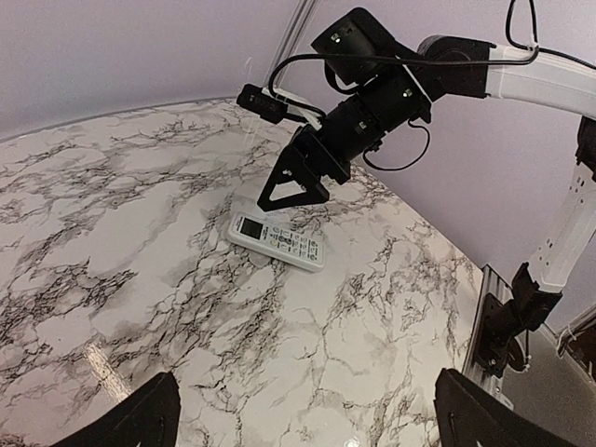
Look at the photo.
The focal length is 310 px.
Measured from the camera, the spot at (152, 88) is 53.5cm away.
In the real scene, the spot at (152, 88) and the spot at (326, 350) are separated by 56.8cm, point to point.
The camera sees the spot at (471, 147) at a depth of 59.4cm.
Seen from the camera, of the spot at (130, 28) and the spot at (326, 350) the further one is the spot at (130, 28).
The spot at (365, 237) appears at a camera distance of 51.9cm.
Along the camera's viewing axis, the spot at (520, 345) is 48.7cm out.
The distance between the camera and the spot at (319, 210) comes out to 51.9cm.
